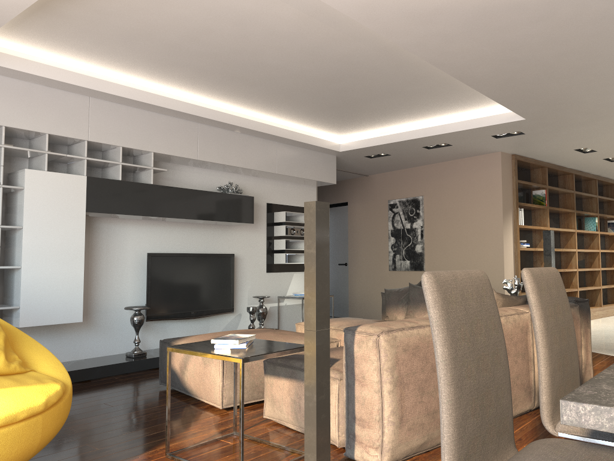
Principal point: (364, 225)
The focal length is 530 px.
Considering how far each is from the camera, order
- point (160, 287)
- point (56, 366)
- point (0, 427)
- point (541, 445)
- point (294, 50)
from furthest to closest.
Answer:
point (160, 287)
point (294, 50)
point (56, 366)
point (0, 427)
point (541, 445)

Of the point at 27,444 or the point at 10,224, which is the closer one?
the point at 27,444

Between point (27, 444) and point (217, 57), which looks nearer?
point (27, 444)

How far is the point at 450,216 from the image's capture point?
7.83 meters

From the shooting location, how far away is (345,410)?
2723 mm

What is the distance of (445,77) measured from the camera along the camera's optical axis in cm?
486

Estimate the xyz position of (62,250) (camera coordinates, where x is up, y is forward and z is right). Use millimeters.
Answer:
(-211, 4491, -2580)

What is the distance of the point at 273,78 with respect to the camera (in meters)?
4.87

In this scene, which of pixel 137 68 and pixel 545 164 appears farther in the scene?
pixel 545 164

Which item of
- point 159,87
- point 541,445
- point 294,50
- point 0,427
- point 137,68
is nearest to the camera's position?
point 541,445

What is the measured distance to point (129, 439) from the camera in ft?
9.81

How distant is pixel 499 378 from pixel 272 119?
5248mm

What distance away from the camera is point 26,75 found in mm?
4217

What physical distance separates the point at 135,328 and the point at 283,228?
231 cm

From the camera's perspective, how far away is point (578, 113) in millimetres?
5432

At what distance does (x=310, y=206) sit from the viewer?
7.87 feet

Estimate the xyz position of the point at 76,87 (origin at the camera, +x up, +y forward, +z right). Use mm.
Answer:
(1174, 4497, -2459)

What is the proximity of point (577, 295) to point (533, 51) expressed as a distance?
5781mm

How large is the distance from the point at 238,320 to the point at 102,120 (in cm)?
278

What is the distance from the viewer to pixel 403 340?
264 cm

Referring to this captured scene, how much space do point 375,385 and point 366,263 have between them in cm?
656

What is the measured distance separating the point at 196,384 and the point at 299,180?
3.77m

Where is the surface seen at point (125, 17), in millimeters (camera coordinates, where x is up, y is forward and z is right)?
(1431, 3631, -1651)
